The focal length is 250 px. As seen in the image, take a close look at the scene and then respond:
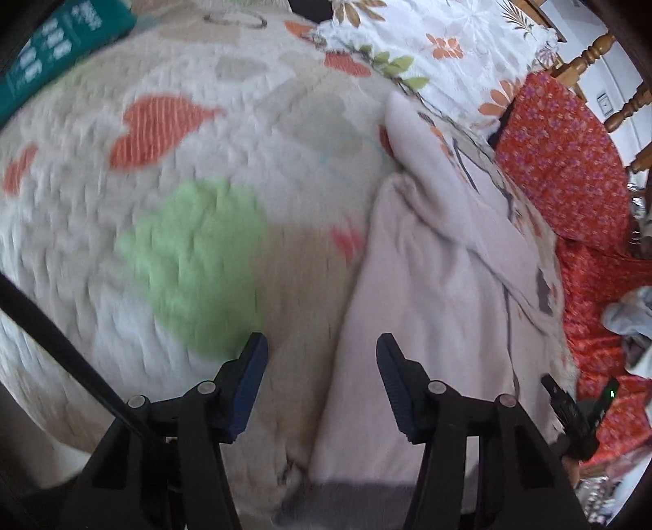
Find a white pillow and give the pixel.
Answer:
(428,49)

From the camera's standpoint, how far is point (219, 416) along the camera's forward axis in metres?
0.06

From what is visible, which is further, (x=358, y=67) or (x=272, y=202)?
(x=358, y=67)

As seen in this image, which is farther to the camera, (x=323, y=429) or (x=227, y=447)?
(x=323, y=429)

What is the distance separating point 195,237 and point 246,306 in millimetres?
42

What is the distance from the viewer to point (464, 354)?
0.18 meters

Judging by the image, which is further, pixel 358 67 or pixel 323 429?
pixel 358 67

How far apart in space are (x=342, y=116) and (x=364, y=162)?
6.5cm

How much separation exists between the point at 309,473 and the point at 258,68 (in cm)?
33.0

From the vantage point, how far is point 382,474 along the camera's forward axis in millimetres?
113

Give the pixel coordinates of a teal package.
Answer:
[53,53]

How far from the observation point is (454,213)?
19.3cm

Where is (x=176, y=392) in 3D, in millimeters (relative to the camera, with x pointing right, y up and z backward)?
(-64, -53, -87)

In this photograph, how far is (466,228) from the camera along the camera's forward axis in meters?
0.19

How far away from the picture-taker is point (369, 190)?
0.644 feet

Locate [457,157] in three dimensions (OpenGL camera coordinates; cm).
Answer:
(20.6, 17.5, -31.3)

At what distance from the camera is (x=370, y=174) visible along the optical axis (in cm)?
20.6

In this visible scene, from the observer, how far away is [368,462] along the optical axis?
0.370 ft

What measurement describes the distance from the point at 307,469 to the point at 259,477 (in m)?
0.03
